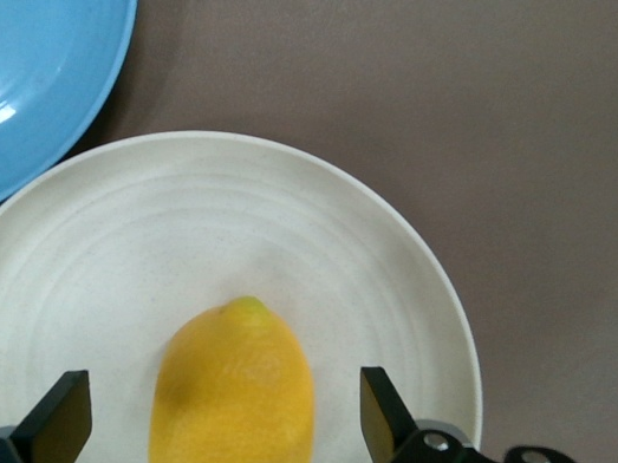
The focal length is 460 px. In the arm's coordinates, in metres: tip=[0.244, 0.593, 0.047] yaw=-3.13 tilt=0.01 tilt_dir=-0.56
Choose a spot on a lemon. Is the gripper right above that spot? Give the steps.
Lemon: at (232, 396)
Spot straight below the gripper: (225, 376)
Error right in the picture ~ 0.003 m
Error up in the picture ~ 0.001 m
Picture right, in the arm's axes = (cos(yaw), sin(yaw)) = (cos(-3.13), sin(-3.13)) = (-1.000, -0.012)
Picture up, in the arm's axes = (-sin(yaw), cos(yaw)) = (0.012, -1.000)
Move = error right * picture right + error up * picture up = 0.003 * (-1.000, -0.012) + 0.001 * (0.012, -1.000) = (-0.003, -0.001) m
New position = tip + move = (0.244, 0.593) + (-0.003, -0.001) = (0.241, 0.592) m
Length of the move = sqrt((-0.003)**2 + (-0.001)**2) = 0.003 m
Lined up (within 0.02 m)? 0.003 < 0.02, so yes
